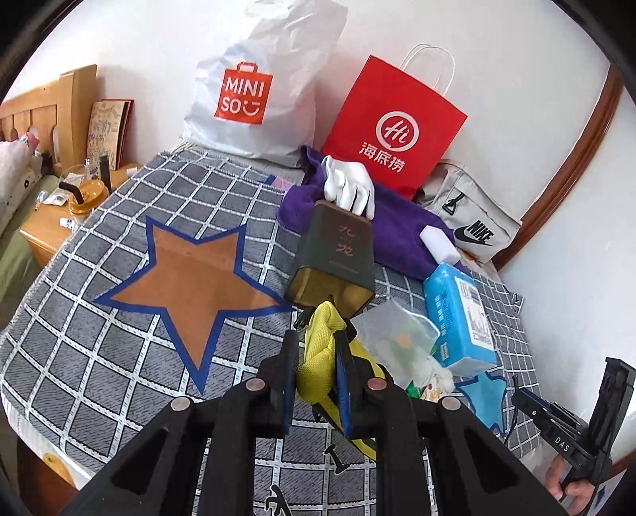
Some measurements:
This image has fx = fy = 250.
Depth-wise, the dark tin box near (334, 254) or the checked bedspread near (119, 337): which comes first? The checked bedspread.
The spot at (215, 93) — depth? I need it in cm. Approximately 29.4cm.
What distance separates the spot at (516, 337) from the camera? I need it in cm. Approximately 42.3cm.
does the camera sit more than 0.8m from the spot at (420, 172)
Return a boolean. False
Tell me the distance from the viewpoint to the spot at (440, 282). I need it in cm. Approximately 32.8cm.
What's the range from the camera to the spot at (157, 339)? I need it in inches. Approximately 6.8in.
